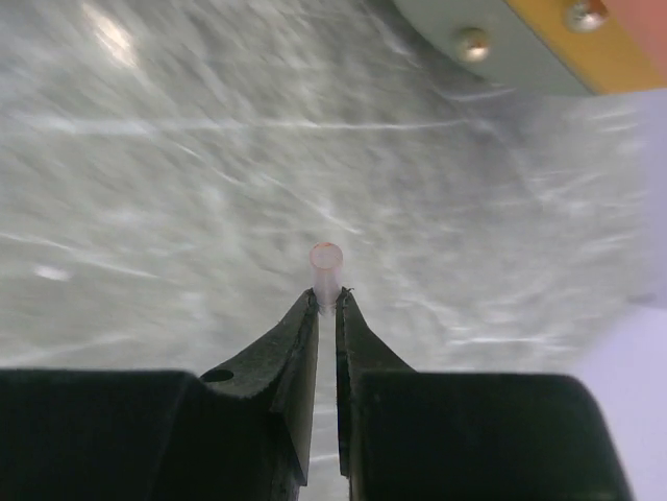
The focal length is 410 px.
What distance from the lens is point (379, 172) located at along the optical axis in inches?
13.14

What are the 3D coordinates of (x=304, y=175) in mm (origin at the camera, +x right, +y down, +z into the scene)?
(-27, -53, 300)

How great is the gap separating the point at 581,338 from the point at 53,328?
0.59 m

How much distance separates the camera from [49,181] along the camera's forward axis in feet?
0.73

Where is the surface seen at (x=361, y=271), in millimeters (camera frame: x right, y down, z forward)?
(16, 19, 341)

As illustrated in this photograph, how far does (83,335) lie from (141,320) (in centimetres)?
3.2

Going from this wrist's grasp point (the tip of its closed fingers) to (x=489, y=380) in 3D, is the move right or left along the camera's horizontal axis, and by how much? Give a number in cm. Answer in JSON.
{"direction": "right", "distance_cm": 1.7}

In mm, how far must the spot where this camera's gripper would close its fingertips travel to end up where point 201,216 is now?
151

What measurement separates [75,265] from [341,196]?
18.2 cm

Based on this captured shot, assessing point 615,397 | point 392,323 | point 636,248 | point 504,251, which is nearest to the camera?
point 392,323

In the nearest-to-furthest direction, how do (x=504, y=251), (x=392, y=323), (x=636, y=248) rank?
(x=392, y=323) < (x=504, y=251) < (x=636, y=248)

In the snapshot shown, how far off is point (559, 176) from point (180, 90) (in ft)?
1.34

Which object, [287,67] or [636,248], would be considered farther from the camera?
[636,248]

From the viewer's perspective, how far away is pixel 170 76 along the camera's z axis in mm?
243

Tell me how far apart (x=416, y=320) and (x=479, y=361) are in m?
0.12

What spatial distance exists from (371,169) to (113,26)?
0.633ft

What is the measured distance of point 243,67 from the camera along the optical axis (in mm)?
264

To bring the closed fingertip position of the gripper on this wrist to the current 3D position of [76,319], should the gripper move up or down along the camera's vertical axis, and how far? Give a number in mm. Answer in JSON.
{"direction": "down", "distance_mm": 24}

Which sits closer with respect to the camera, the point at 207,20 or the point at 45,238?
the point at 45,238

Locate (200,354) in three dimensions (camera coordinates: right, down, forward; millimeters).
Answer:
(-97, 73, 282)

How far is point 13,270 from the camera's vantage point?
0.22m

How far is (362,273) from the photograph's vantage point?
0.34m

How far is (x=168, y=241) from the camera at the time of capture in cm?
25.9

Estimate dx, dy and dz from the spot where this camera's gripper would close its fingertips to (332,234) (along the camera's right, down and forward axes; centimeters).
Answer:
(-0.1, -3.0, 17.2)

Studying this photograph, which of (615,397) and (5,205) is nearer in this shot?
(5,205)

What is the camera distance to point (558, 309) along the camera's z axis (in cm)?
51.0

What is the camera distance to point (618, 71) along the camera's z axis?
266mm
